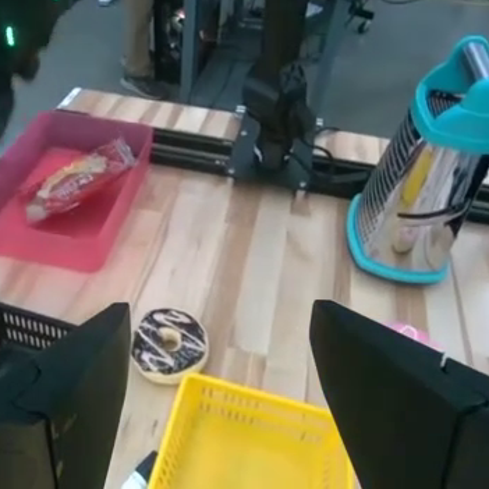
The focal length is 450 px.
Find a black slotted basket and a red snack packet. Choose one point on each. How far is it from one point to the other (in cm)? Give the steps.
Black slotted basket: at (4, 329), depth ≈ 48.0 cm
Red snack packet: at (57, 194), depth ≈ 62.3 cm
Offset across the image ≈ 16.0 cm
Depth offset = 62.3 − 48.0 = 14.3 cm
Total distance = √(offset across the image² + depth offset²) = √(16.0² + 14.3²) = 21.5 cm
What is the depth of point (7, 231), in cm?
53.7
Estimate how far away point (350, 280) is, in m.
0.57
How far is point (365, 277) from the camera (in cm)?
57.6
